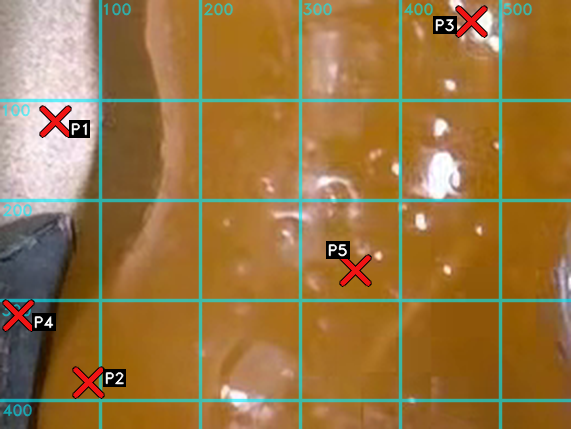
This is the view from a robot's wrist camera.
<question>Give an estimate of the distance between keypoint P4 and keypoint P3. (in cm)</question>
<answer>5</answer>
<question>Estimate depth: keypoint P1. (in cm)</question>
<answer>11</answer>
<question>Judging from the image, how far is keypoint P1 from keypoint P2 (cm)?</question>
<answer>4</answer>
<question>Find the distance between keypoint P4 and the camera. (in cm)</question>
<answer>8</answer>
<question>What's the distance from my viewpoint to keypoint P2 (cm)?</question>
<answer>8</answer>
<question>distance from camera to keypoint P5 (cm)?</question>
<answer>8</answer>
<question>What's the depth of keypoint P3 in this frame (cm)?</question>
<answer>8</answer>
